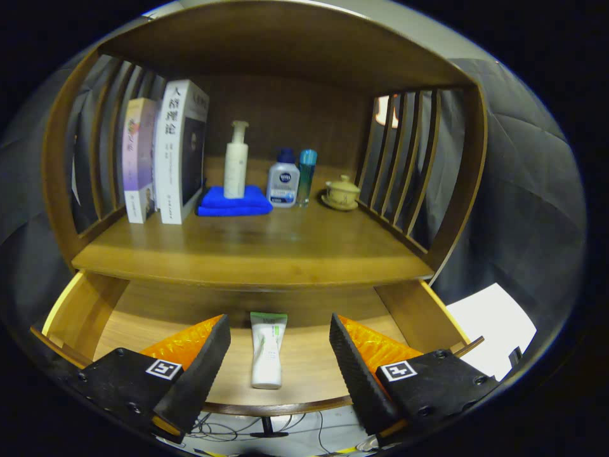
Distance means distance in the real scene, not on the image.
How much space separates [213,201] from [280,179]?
13.9 cm

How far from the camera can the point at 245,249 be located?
263 mm

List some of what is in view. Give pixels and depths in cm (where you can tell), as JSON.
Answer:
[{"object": "white-and-green squeeze tube", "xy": [268, 352], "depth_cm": 21.3}, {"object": "open wooden drawer", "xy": [85, 311]}, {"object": "wooden countertop", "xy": [255, 251], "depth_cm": 26.2}]

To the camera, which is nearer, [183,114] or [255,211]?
[183,114]

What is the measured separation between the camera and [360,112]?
470mm

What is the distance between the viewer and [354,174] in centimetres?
55.8

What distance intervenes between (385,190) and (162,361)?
47.8 cm

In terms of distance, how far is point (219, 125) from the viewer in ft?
1.345

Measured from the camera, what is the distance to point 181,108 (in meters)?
0.210

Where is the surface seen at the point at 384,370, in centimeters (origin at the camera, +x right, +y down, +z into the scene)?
(3.5, 6.6, 6.2)

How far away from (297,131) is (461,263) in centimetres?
97.7

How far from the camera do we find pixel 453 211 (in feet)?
0.837

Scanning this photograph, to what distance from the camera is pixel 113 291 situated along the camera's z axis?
21.0 centimetres

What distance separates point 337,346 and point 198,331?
0.091 m

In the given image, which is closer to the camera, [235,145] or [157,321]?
[157,321]

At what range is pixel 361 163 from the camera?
535 millimetres

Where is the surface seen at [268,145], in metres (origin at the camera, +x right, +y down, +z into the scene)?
(-0.085, -0.234, 0.467)
